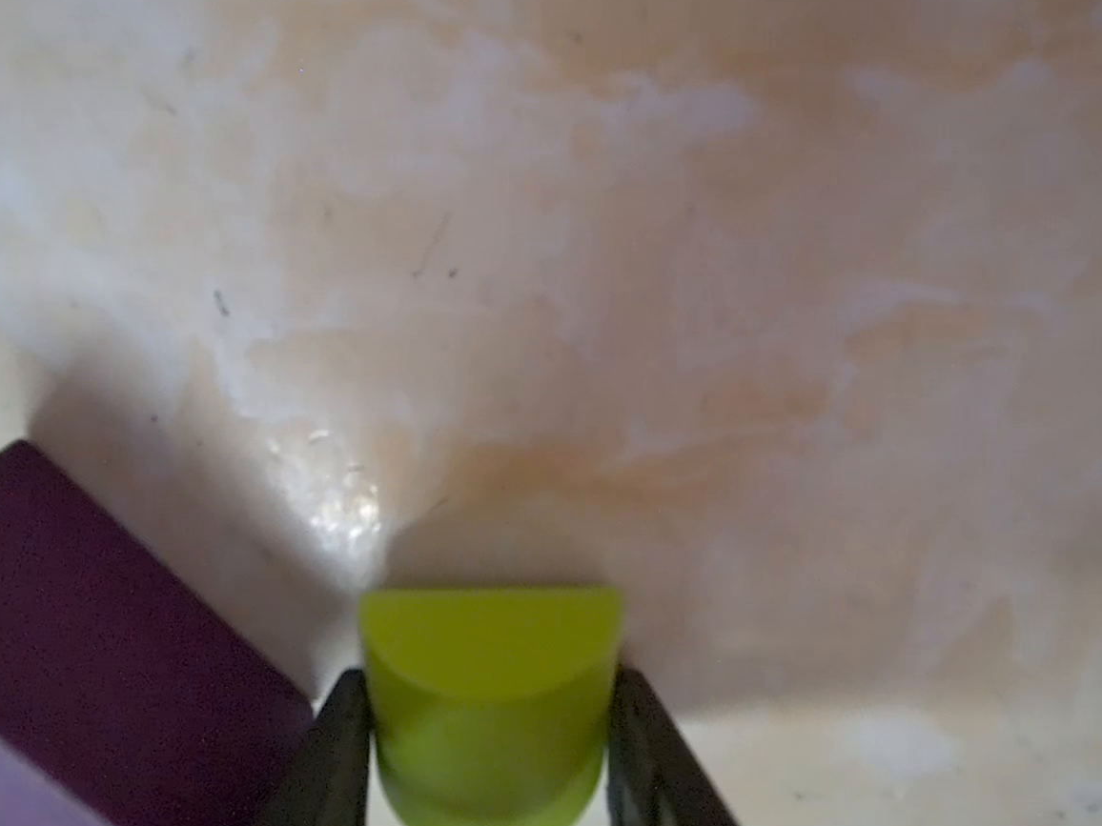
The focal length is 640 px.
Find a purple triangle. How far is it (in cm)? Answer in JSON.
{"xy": [85, 731], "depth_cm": 7.6}
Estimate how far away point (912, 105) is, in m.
0.069
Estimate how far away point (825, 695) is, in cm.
9.6
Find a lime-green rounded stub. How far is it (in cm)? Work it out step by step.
Position in the image: (492, 667)
Edges: (375, 726), (606, 722)
Span in the image = √((606 − 375)² + (726 − 722)²) = 231 px
True span ≈ 3.2 cm
Depth = focal length × true span ÷ span in the image = 640 × 3.2 ÷ 231 = 8.9 cm
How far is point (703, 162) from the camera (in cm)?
7.2
